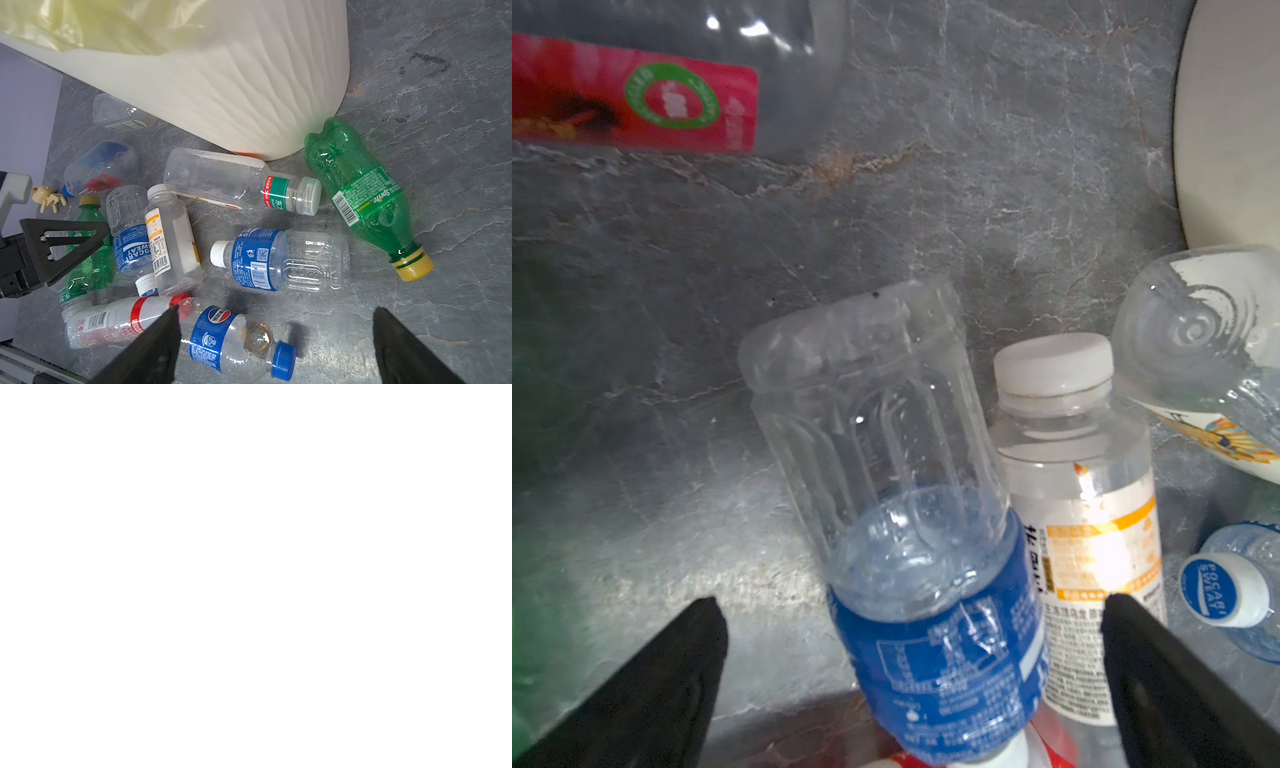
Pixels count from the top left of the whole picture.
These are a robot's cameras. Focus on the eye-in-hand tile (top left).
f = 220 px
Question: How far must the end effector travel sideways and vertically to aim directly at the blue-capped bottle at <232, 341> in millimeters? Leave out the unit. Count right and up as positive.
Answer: (-45, -157)

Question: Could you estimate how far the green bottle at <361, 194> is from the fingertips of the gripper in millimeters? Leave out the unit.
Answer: 144

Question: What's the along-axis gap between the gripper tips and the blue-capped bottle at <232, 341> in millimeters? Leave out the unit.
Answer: 88

